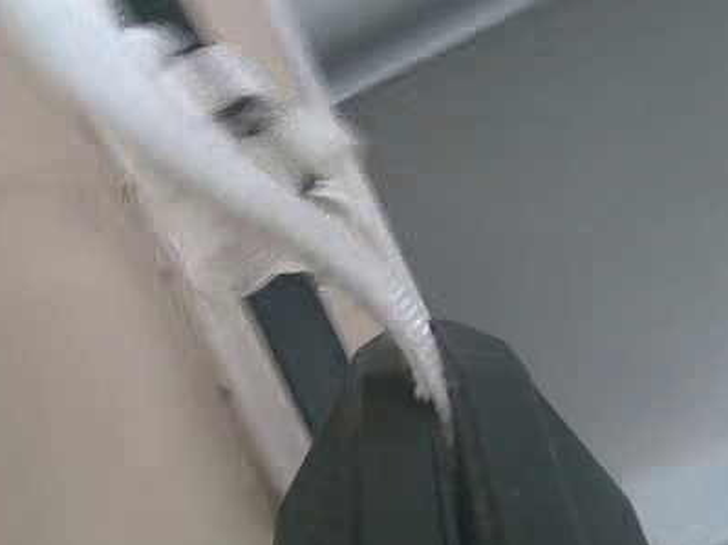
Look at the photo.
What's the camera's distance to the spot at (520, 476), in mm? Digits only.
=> 63
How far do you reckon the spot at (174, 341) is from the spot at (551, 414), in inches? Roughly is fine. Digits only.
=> 7
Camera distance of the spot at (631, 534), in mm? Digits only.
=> 61
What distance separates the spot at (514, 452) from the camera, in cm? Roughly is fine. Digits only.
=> 6
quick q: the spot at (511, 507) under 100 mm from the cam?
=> Yes.
